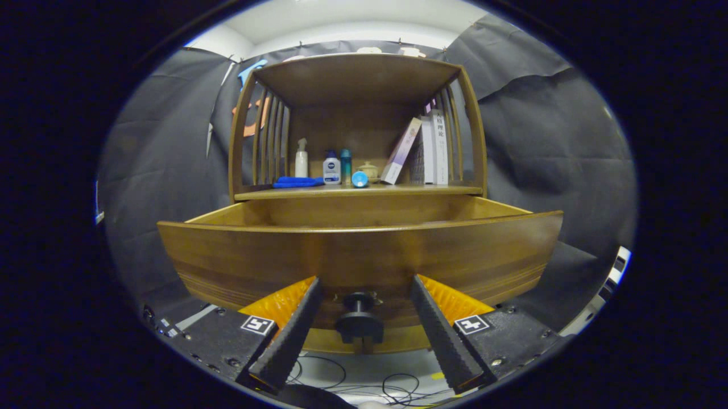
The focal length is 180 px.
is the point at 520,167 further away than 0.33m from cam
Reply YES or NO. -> YES.
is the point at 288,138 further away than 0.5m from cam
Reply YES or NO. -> YES.
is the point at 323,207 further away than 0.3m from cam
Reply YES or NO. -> YES.
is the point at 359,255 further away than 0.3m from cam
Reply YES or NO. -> NO.
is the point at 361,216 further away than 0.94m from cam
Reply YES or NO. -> NO.
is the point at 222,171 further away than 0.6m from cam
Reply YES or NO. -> YES.
